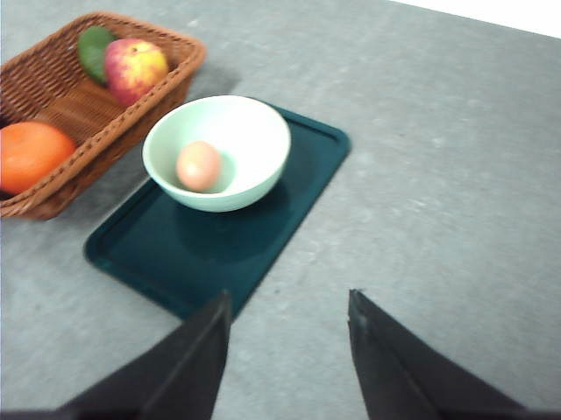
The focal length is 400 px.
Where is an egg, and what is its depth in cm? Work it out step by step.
Pixel: (197, 166)
Endpoints: (178, 156), (219, 176)
Size in the image = √((219 - 178)² + (176 - 156)²) = 46 px
Real size ≈ 4.5 cm
Distance from the camera = focal length · real size / size in the image = 400 · 4.5 / 46 = 39.1 cm
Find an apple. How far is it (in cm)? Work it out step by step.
Pixel: (135, 61)
Endpoints: (108, 84), (155, 45)
Size in the image = √((155 - 108)² + (84 - 45)²) = 61 px
Real size ≈ 6.8 cm
Distance from the camera = focal length · real size / size in the image = 400 · 6.8 / 61 = 44.6 cm
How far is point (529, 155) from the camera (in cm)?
43.4
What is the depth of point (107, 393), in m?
0.071
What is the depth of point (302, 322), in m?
0.328
